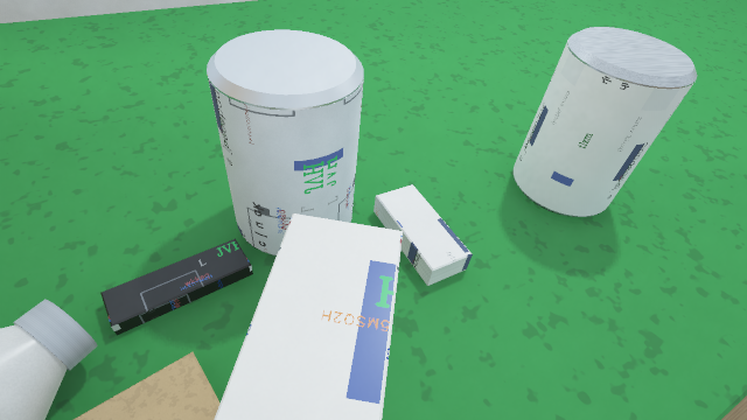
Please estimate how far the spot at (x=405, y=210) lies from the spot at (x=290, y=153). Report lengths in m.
0.10m
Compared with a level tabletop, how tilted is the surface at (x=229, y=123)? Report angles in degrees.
90°
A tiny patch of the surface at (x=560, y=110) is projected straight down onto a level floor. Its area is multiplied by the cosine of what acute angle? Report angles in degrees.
90°
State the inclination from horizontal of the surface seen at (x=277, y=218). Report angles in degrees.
90°
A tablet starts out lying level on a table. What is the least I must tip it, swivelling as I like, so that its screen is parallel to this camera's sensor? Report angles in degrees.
45°
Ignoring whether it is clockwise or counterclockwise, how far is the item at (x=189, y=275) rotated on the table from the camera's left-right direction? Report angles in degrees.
35°
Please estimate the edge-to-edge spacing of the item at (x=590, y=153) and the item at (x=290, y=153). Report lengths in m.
0.13m
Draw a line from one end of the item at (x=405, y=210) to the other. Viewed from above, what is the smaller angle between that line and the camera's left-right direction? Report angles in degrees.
62°
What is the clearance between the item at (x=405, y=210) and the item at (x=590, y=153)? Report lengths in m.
0.08m
